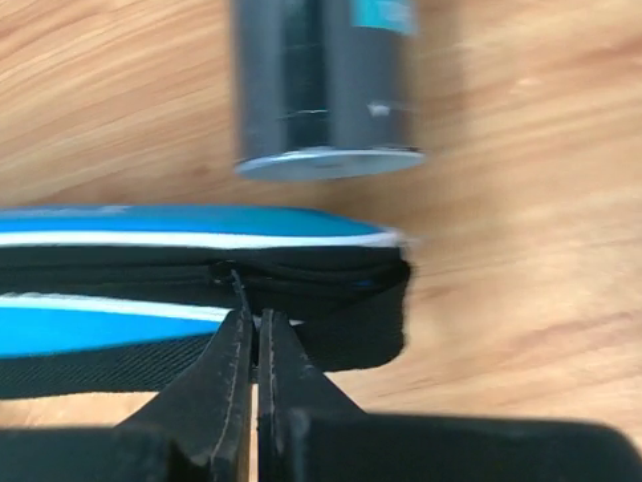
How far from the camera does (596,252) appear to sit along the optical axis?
21.3 cm

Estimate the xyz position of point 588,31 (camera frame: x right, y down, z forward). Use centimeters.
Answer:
(9.3, -7.4, 21.4)

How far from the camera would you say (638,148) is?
209 mm

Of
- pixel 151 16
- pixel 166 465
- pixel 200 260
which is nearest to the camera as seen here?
pixel 166 465

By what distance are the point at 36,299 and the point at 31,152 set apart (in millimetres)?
153

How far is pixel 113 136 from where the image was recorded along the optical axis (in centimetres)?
26.9

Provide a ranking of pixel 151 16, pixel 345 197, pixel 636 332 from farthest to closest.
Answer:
pixel 151 16 → pixel 345 197 → pixel 636 332

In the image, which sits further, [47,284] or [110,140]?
[110,140]

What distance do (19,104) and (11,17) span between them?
0.047 metres

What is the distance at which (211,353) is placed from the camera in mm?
108

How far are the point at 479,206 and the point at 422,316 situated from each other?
0.156ft

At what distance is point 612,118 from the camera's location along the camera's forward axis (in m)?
0.212

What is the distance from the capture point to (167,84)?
26.1 centimetres

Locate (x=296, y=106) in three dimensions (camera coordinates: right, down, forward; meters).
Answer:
(-0.008, -0.041, 0.176)

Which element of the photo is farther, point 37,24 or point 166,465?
point 37,24

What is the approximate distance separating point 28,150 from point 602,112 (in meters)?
0.262

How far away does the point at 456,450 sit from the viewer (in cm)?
3.4

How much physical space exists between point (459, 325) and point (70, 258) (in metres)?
0.145

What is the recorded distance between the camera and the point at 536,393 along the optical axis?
21.8 centimetres

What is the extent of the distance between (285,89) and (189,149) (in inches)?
3.74

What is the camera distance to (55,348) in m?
0.173

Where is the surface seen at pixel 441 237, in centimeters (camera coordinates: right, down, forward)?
(4.5, -0.1, 22.7)
